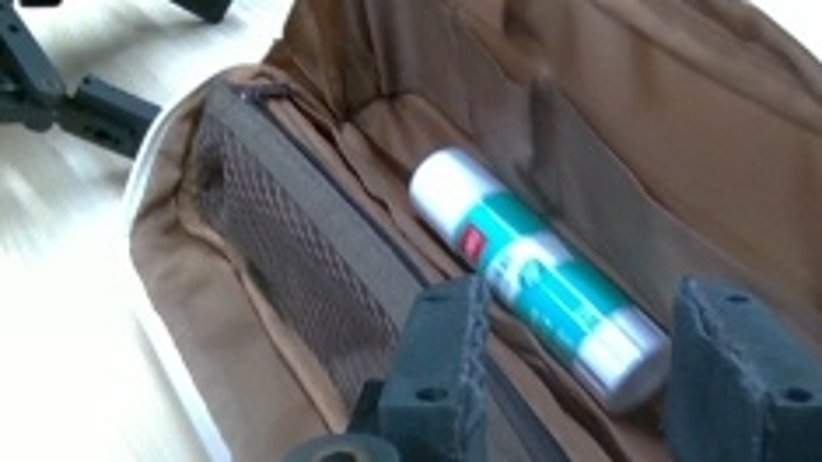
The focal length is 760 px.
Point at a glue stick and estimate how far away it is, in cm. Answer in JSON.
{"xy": [599, 334], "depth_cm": 17.9}
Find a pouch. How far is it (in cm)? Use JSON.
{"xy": [505, 33], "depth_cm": 19.1}
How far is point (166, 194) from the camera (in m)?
0.239
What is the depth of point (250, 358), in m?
0.213
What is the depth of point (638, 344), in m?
0.176
